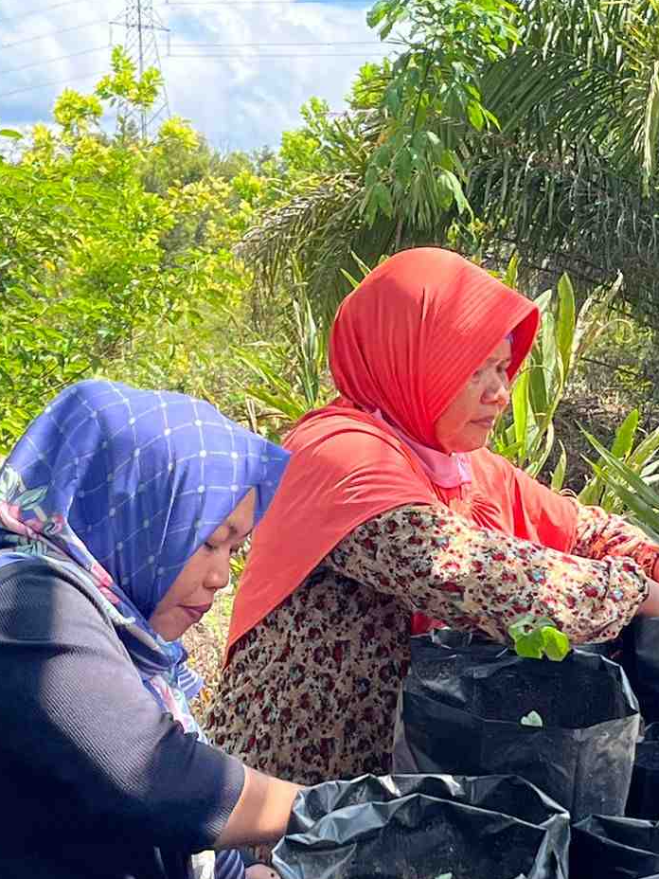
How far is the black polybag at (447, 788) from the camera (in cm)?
160.7
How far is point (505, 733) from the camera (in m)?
1.82
